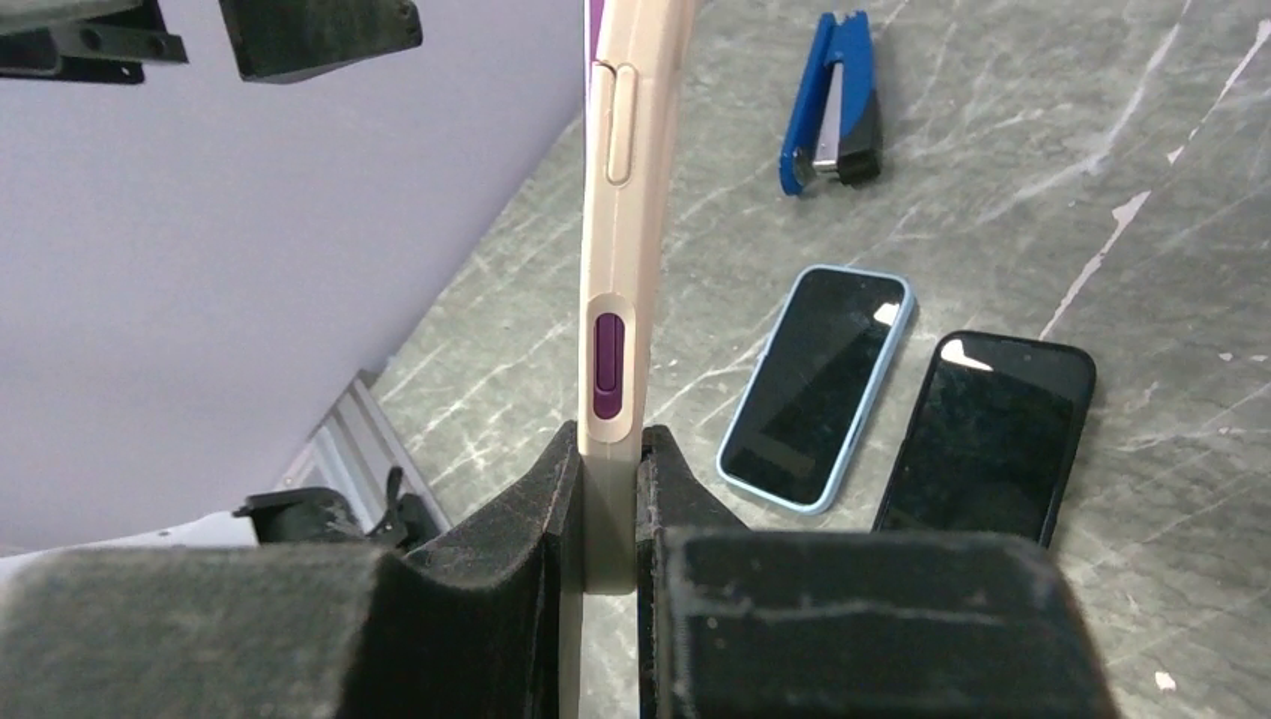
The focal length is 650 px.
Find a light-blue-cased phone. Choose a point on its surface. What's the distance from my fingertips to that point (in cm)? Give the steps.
Where the fingertips would meet: pixel (622, 438), depth ≈ 14.9 cm
Light-blue-cased phone: pixel (796, 427), depth ≈ 38.2 cm
Forward = object depth - fingertip depth = 38.2 - 14.9 = 23.3 cm
Right of the fingertips ≈ 9.3 cm
Down from the fingertips ≈ 2.3 cm
Straight-line distance = √(forward² + right² + down²) = √(23.3² + 9.3² + 2.3²) = 25.2 cm
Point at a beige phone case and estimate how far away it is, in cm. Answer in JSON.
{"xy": [610, 427], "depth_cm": 11.6}
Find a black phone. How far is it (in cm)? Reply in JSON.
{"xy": [986, 457], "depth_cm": 32.0}
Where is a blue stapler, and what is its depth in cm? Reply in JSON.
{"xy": [832, 146], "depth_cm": 43.8}
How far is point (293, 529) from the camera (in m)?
0.40
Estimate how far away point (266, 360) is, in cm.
63.5
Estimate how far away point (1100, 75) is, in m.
0.38
